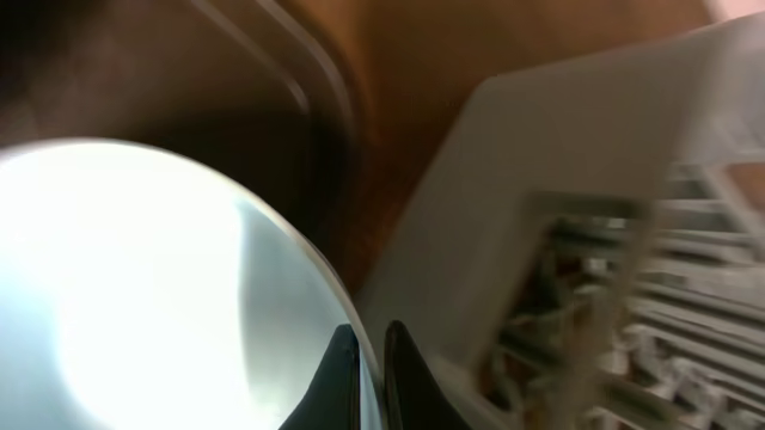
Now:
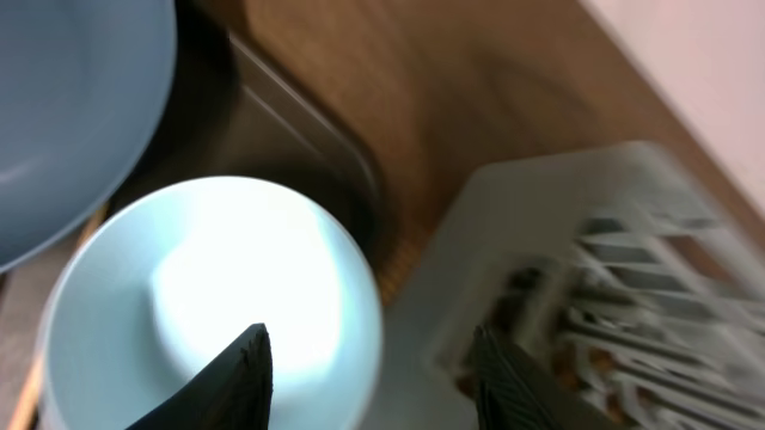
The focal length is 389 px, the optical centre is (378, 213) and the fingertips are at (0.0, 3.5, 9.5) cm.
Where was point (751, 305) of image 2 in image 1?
out of view
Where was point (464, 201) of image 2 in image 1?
[467, 125]
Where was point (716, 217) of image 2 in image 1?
out of view
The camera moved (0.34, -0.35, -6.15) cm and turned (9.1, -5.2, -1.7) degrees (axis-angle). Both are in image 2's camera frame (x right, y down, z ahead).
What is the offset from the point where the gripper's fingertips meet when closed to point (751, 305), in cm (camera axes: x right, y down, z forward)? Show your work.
In image 1: out of view, so can't triangulate
Depth by eye ~ 21.0 cm
Right of the camera ~ 20.3 cm
Down from the camera ~ 5.0 cm
Offset = (right, down, depth) - fingertips = (20.3, 5.0, 21.0) - (0.0, 3.5, 9.5) = (20.3, 1.5, 11.5) cm
Between the fingers? no
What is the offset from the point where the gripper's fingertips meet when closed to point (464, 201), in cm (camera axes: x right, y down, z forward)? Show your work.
In image 1: (467, 125)
Lens distortion: small
With the camera's turn undone = (467, 125) rotated by (-9.1, 5.2, 1.7) degrees = (504, 190)
Parallax in x = 504 - 464 = 40 px
Pixels from centre = 504 - 378 = 126 px
Depth = (focal length * move right - pixels from centre * move ahead) / parallax = (389 * 0.34 - 126 * (-6.15)) / 40 = (132.26 - (-774.9)) / 40 = 907.16 / 40 = 22.7 cm
Right of the camera = (x - centre x) * depth / focal length = (464 - 378) * 22.7 / 389 = 5.0 cm
Down from the camera = (y - centre y) * depth / focal length = (201 - 213) * 22.7 / 389 = -0.7 cm
Offset = (right, down, depth) - fingertips = (5.0, -0.7, 22.7) - (0.0, 3.5, 9.5) = (5.0, -4.2, 13.2) cm
Between the fingers? no
